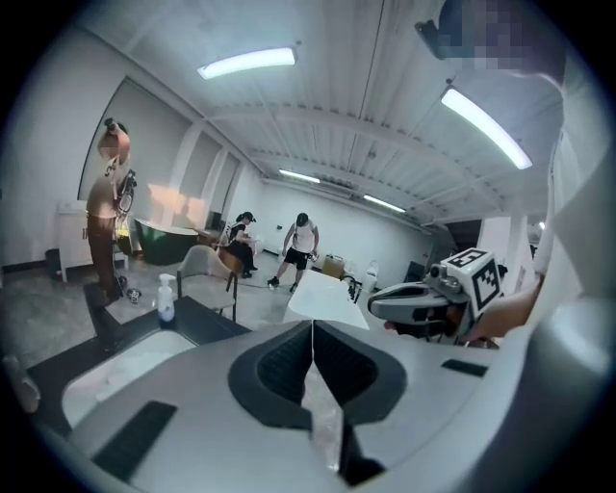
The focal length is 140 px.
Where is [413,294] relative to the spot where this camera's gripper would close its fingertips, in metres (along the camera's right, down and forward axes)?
(0.159, 0.021, 0.092)

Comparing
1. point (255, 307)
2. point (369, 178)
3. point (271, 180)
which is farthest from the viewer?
point (271, 180)

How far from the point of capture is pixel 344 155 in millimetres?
2684

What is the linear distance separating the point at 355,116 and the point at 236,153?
10.608 ft

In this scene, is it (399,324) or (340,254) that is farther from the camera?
(340,254)

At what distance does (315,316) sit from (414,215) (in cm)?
459.2

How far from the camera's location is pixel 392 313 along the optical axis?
173 millimetres

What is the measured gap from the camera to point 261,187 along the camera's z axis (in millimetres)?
4901

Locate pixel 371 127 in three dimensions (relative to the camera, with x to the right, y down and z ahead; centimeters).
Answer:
(82.0, -164.3, 154.8)

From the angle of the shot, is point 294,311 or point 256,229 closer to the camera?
point 294,311

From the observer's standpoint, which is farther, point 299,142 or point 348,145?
point 299,142

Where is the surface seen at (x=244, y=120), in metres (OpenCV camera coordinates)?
(-1.294, -2.531, 2.177)

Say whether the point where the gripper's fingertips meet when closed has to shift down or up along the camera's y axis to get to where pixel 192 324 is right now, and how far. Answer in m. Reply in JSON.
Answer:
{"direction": "down", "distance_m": 0.231}

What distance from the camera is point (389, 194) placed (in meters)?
3.159

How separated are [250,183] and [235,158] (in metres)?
0.943

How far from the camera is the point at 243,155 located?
354.7 centimetres

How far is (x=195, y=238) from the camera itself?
7.921ft

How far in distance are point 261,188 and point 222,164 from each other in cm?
199.9

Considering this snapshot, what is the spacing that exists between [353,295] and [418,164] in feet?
8.072

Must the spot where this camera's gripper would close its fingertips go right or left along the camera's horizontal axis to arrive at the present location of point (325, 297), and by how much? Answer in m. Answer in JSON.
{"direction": "right", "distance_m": 0.170}

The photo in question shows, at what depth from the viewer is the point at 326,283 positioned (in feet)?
7.049

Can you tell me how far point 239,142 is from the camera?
9.557 ft

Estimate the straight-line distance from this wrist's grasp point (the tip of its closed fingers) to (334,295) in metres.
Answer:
1.793

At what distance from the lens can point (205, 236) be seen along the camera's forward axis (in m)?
2.586

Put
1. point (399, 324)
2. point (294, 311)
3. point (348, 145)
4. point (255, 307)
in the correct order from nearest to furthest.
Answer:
point (399, 324)
point (294, 311)
point (255, 307)
point (348, 145)

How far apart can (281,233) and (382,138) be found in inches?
160.70

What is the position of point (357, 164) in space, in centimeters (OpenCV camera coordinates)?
(102.0, -183.4, 281.1)
